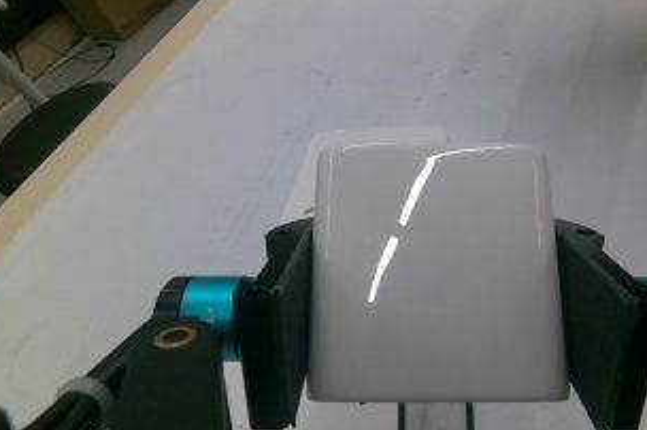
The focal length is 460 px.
**Estimate the camera's range to the white charger block seen at (439, 316). Tell me briefly.**
Roughly 91 millimeters.

**Let's figure out how wide the white charger block seen at (439, 316) is. Tell me briefly.**
About 49 millimeters.

